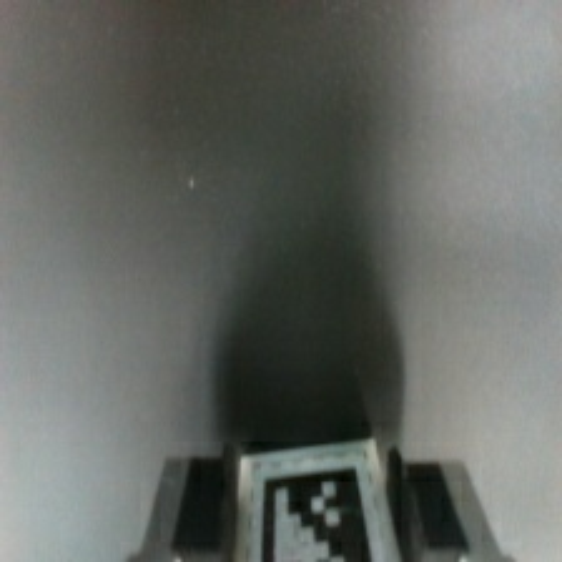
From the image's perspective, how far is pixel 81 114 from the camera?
7.7cm

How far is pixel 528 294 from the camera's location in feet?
0.287

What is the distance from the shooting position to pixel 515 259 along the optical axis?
0.282 ft

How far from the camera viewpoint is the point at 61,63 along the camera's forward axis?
75 millimetres

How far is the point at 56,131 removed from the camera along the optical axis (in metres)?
0.077

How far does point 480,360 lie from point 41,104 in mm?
96

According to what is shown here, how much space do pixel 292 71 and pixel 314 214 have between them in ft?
0.055

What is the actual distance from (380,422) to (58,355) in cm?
7.2

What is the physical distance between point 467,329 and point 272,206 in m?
0.046

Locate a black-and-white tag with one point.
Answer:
(314, 498)

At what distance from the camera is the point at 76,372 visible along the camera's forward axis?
87mm

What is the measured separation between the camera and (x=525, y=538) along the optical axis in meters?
0.099

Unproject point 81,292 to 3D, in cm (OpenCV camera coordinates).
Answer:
(-4.3, 0.2, 8.3)

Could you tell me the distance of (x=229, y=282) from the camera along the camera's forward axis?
8.4 centimetres

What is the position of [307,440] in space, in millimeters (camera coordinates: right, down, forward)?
(5, 22, 93)
